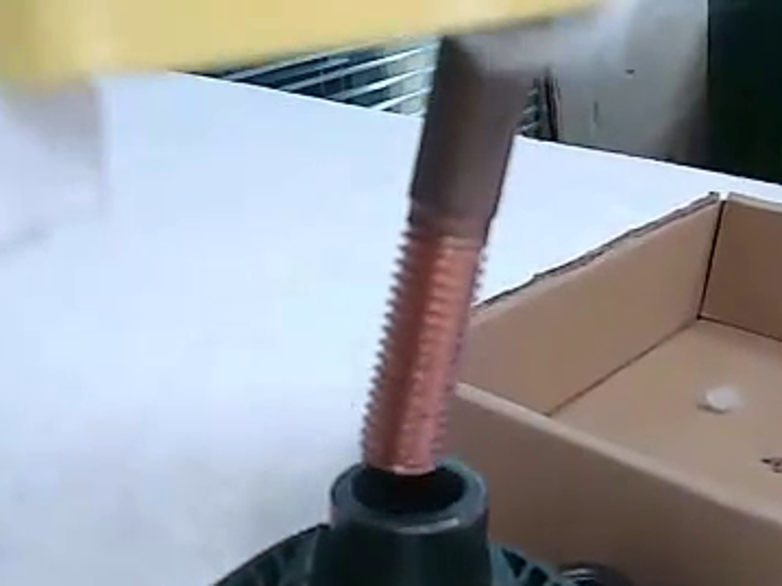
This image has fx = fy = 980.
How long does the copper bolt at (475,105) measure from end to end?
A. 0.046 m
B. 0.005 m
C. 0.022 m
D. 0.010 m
A

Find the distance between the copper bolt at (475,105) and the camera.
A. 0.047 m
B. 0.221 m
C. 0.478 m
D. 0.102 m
D

